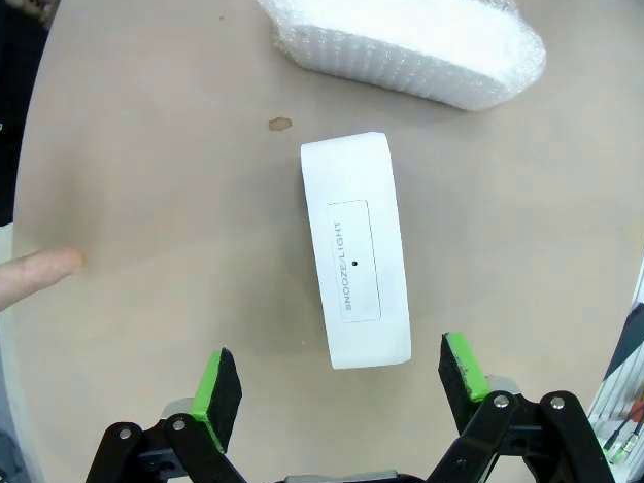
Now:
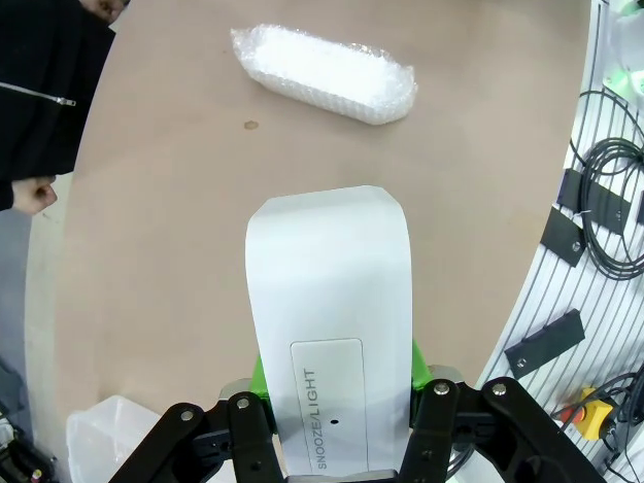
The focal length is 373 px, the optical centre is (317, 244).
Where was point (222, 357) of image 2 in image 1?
[270, 463]
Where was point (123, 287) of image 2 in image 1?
[108, 387]
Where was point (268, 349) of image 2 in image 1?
moved
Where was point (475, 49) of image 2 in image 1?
[561, 11]
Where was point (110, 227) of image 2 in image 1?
[73, 303]
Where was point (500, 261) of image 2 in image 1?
[613, 277]
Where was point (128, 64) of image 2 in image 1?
[70, 56]
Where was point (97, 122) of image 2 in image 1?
[32, 148]
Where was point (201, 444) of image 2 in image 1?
on the gripper
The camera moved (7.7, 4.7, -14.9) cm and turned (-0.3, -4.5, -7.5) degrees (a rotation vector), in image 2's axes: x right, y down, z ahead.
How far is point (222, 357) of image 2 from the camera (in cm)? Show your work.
In image 1: (270, 463)
Lens distortion: too large to triangulate
Depth ≈ 44.9 cm
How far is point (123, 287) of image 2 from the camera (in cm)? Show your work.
In image 1: (108, 387)
Lens distortion: too large to triangulate
Depth ≈ 45.2 cm
